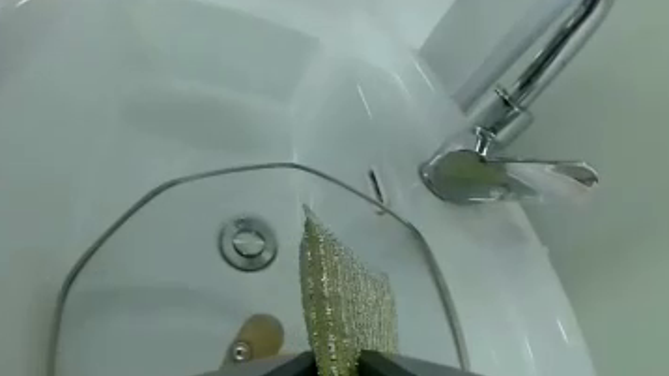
the drain width, estimated: 6 cm
the drain z-depth: 31 cm
